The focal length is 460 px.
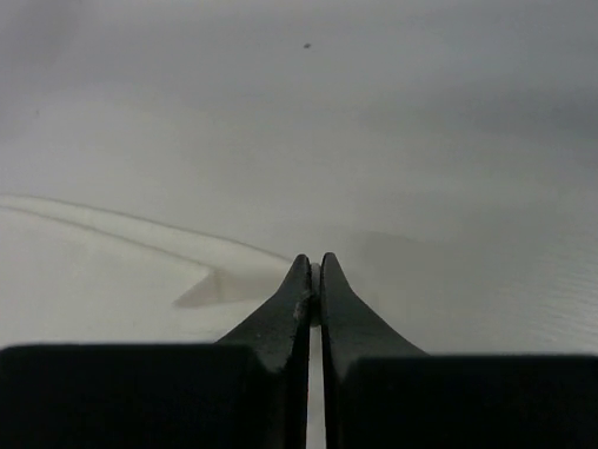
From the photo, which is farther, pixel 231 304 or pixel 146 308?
pixel 146 308

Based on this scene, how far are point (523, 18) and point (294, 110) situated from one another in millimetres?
109

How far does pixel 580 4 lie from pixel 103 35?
0.313m

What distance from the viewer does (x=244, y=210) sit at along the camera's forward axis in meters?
0.227

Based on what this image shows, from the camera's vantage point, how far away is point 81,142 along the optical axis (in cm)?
31.5

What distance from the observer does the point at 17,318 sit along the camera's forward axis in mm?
292

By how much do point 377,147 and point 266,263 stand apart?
0.235ft

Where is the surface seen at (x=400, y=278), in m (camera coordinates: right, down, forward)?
(0.039, 0.021, 0.178)

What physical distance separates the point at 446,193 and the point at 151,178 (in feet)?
0.555

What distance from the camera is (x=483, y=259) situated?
6.47 inches

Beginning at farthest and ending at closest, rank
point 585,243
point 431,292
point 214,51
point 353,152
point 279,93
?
point 214,51
point 279,93
point 353,152
point 431,292
point 585,243

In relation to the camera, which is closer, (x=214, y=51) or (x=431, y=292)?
(x=431, y=292)

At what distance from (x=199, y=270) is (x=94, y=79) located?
18.7 centimetres

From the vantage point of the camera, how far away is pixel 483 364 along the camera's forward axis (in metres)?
0.034

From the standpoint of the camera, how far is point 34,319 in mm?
283

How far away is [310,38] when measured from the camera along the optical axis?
0.238 meters

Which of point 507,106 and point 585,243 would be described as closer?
point 585,243

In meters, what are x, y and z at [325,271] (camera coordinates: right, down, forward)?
(0.007, 0.013, 0.129)

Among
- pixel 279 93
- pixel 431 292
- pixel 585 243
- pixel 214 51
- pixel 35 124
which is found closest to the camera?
pixel 585 243

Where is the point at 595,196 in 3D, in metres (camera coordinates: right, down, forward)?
(0.101, -0.010, 0.151)

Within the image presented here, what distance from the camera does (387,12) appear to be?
0.217 metres

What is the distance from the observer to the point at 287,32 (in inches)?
9.72

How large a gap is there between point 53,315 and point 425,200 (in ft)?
0.737
